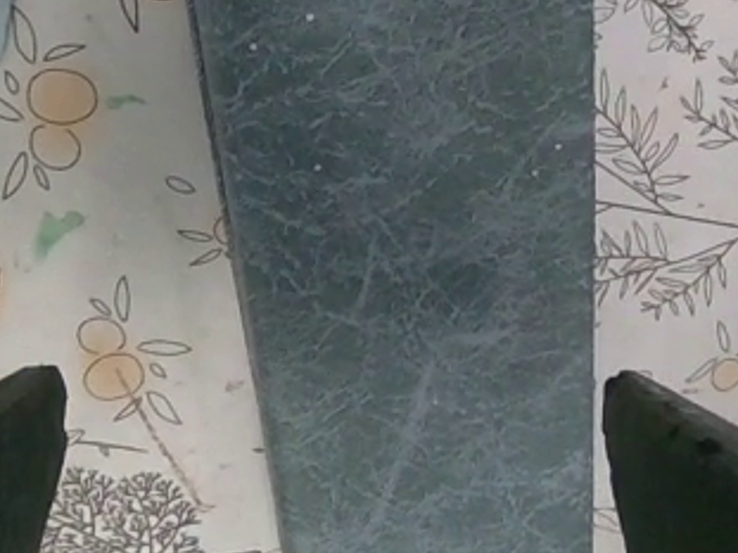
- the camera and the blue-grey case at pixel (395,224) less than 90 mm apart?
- no
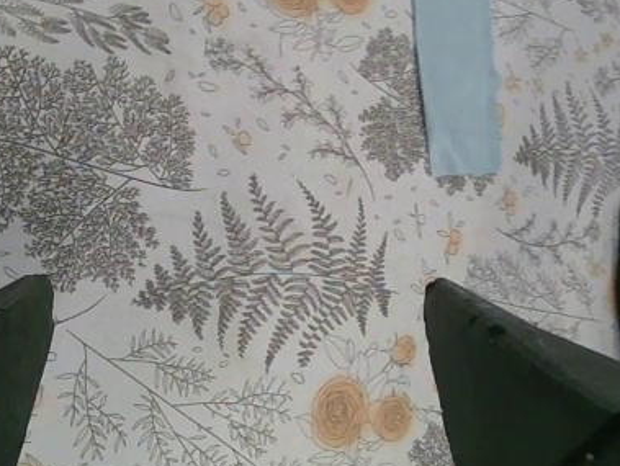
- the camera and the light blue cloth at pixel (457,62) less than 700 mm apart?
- yes
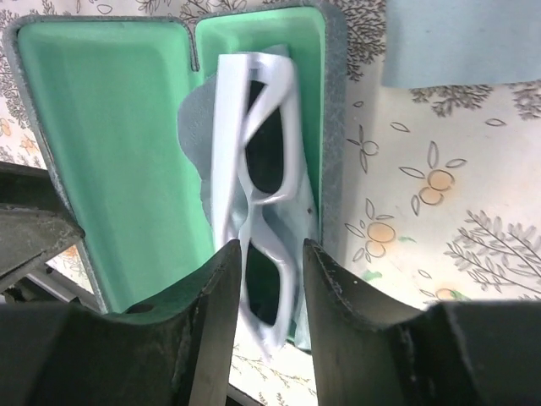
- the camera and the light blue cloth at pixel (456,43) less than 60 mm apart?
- no
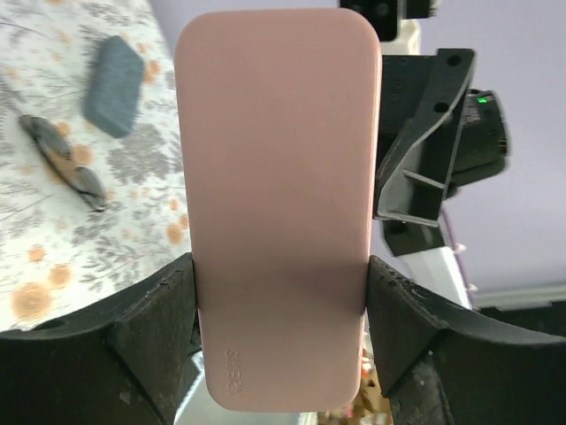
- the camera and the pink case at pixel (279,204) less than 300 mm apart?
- yes
